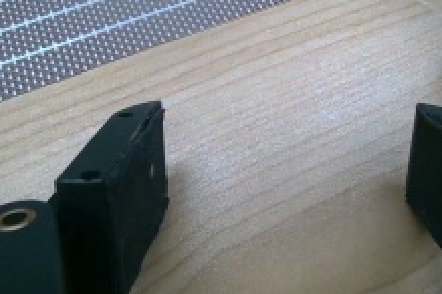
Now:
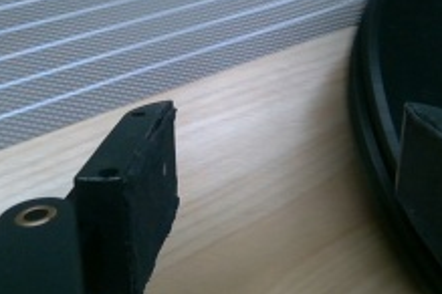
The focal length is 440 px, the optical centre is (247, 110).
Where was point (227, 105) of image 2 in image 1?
[350, 22]
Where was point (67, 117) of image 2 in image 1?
[151, 38]
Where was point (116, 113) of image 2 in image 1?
[209, 33]
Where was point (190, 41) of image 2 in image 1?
out of view
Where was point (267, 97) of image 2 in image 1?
[403, 11]
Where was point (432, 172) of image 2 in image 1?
on the gripper
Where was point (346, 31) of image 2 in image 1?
out of view
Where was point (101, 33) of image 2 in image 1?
out of view
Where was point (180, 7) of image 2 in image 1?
out of view
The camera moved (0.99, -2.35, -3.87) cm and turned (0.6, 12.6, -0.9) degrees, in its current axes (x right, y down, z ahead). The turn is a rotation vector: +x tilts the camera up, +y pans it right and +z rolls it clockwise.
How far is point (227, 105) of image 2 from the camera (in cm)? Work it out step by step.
In image 1: (350, 22)
Lens distortion: small
Without the rotation = (350, 22) rotated by (-0.6, -12.6, 0.9) degrees = (253, 30)
Parallax in y = 30 - 105 = -75 px
Pixels from centre = 30 - 110 = -80 px
Depth = (focal length × move down - pixels from centre × move ahead) / parallax = (440 × (-2.35) - (-80) × (-3.87)) / (-75) = (-1034 - 309.6) / (-75) = -1343.6 / (-75) = 17.9 cm
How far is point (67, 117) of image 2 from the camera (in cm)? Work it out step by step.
In image 1: (151, 38)
Lens distortion: small
Without the rotation = (151, 38) rotated by (-0.6, -12.6, 0.9) degrees = (44, 35)
Parallax in y = 35 - 117 = -82 px
Pixels from centre = 35 - 110 = -75 px
Depth = (focal length × move down - pixels from centre × move ahead) / parallax = (440 × (-2.35) - (-75) × (-3.87)) / (-82) = (-1034 - 290.25) / (-82) = -1324.25 / (-82) = 16.1 cm
